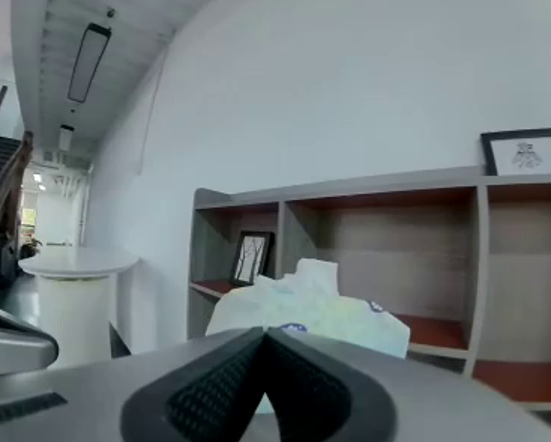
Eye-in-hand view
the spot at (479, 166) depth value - 12.2 inches
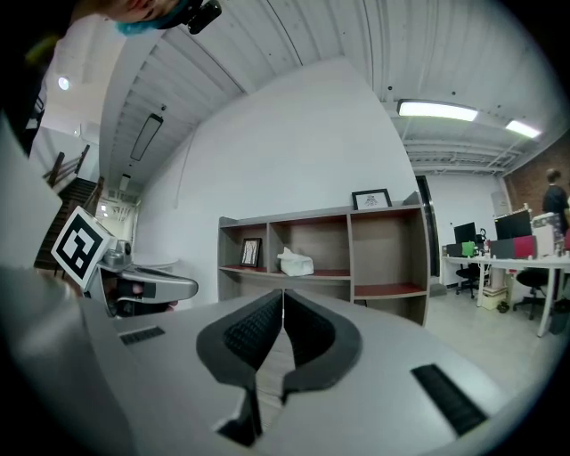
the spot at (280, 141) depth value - 29.7 inches
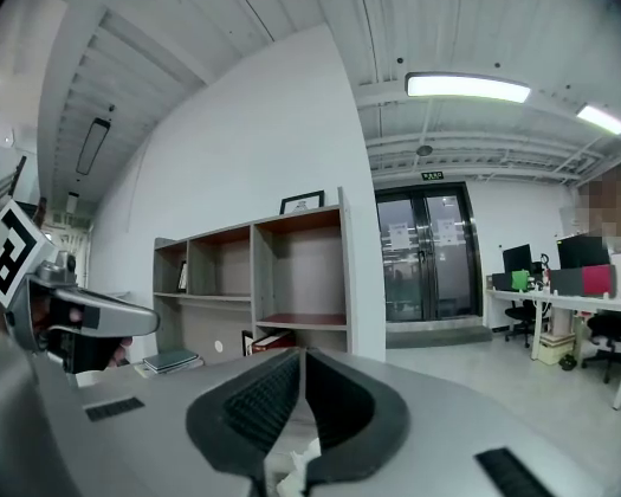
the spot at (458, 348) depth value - 74.0 inches
